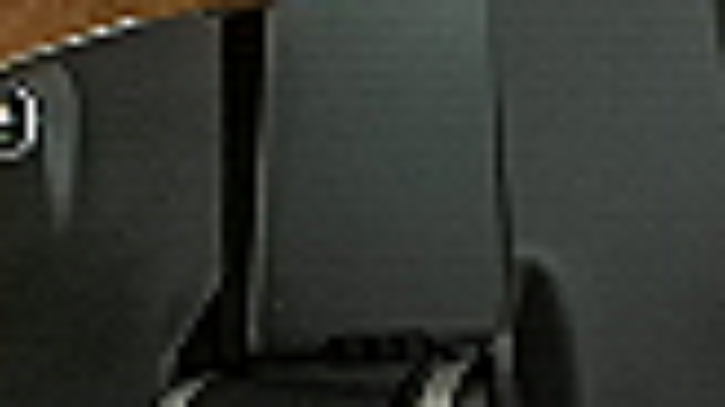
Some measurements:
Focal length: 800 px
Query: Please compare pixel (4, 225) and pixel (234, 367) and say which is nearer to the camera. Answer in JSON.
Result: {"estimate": "pixel (234, 367)"}
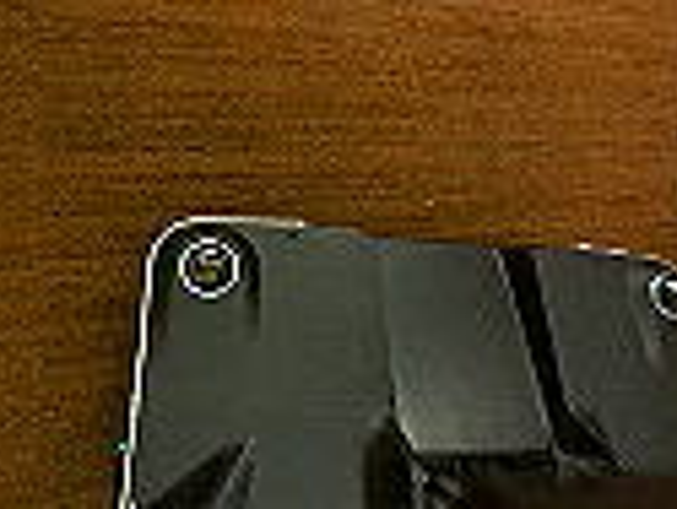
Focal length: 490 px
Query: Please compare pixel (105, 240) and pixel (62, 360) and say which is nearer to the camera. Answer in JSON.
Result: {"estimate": "pixel (62, 360)"}
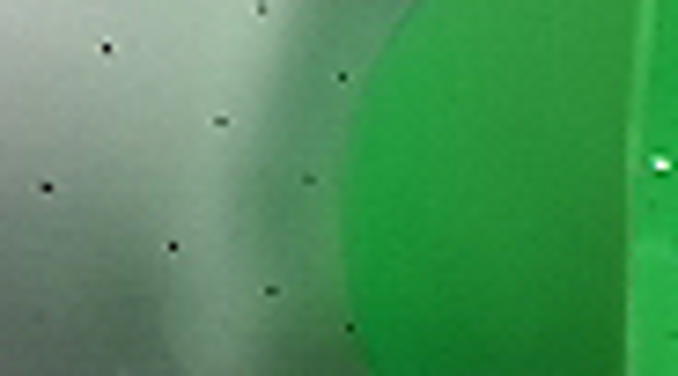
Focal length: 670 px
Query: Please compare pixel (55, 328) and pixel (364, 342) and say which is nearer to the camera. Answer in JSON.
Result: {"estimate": "pixel (55, 328)"}
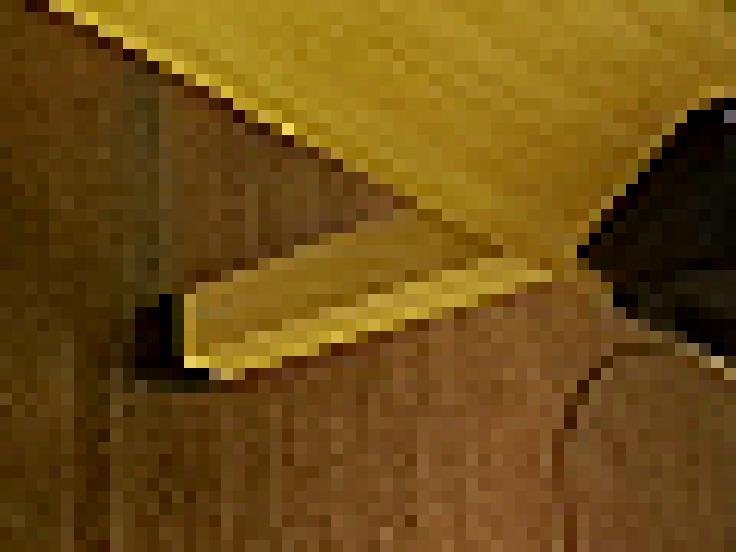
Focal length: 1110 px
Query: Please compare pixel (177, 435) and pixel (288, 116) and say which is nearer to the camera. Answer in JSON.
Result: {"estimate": "pixel (288, 116)"}
